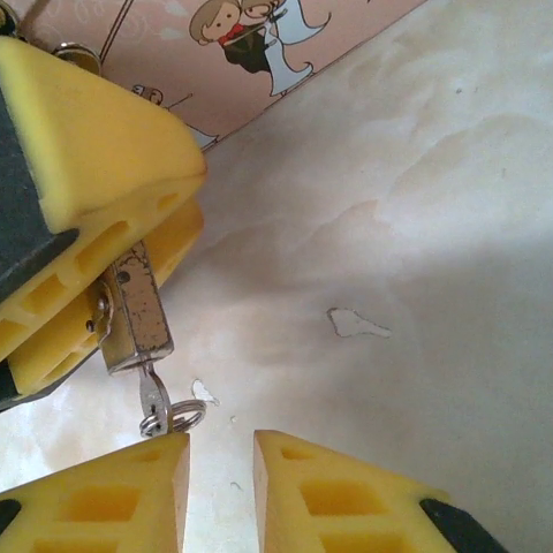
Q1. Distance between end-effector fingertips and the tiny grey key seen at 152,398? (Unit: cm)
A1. 1.9 cm.

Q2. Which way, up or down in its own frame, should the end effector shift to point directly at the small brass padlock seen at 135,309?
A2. Up.

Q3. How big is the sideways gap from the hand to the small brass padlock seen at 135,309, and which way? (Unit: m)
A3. Left 0.016 m.

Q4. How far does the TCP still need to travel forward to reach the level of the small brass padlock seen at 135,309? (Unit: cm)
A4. 0.6 cm.

